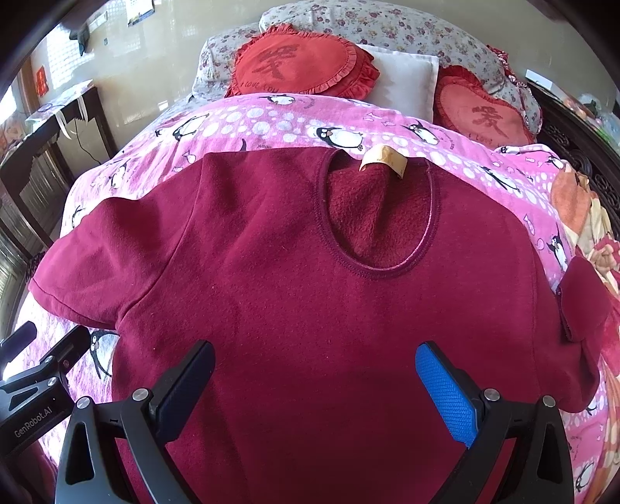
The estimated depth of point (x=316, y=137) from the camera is 0.226 m.
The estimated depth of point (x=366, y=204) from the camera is 0.164 m.
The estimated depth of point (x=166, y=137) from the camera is 0.239 m.
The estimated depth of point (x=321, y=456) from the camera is 0.118 m.
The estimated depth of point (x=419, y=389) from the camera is 0.133 m.
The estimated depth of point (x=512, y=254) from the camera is 0.148 m.
